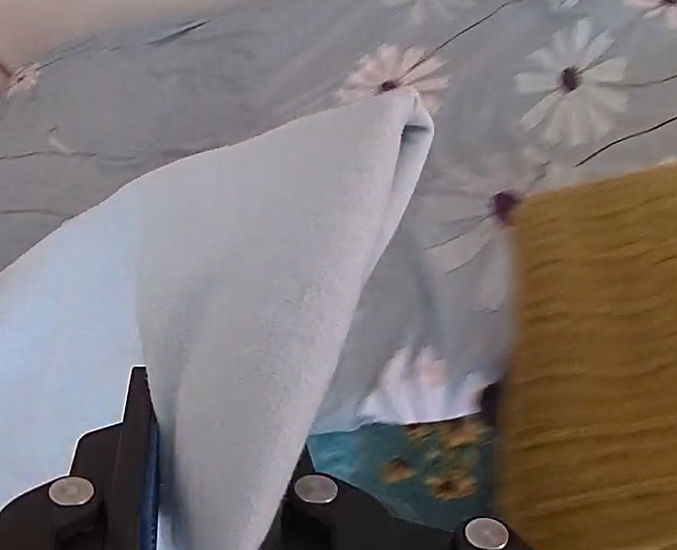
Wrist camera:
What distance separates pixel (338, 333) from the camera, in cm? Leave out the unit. 10.0
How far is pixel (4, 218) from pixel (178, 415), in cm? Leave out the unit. 109.9
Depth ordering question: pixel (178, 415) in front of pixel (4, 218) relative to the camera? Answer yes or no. yes
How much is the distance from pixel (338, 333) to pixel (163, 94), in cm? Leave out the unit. 120.8
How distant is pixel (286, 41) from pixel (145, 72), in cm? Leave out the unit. 41.9
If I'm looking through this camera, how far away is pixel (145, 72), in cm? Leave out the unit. 125.2
